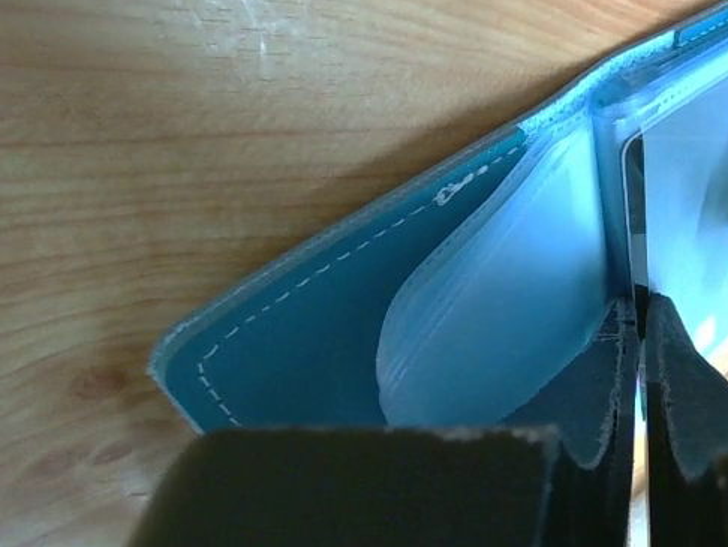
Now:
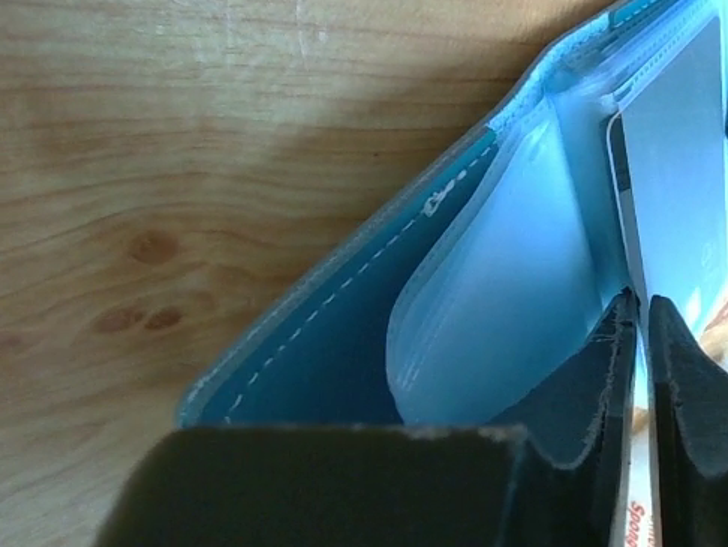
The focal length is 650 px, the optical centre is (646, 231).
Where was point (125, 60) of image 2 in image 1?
[58, 194]
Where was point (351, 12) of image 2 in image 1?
[325, 114]
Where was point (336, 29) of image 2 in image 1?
[308, 132]
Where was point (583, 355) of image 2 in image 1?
on the gripper
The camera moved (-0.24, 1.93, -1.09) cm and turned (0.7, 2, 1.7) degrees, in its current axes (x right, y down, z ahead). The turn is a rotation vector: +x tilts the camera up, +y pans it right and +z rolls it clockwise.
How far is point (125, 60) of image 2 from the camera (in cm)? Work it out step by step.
Same point in image 1: (58, 194)
Lens distortion: too large to triangulate
Depth ≈ 7.7 cm
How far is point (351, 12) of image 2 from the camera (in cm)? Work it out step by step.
Same point in image 1: (325, 114)
Lens distortion: small
With the camera's turn undone = (325, 114) rotated by (-0.7, -2, -1.7) degrees = (294, 130)
Parallax in y = 130 - 12 = 118 px
Pixels from centre = 130 - 231 = -101 px
Depth = (focal length * move down - pixels from centre * move ahead) / parallax = (650 * 1.93 - (-101) * (-1.09)) / 118 = (1254.5 - 110.09) / 118 = 1144.41 / 118 = 9.7 cm
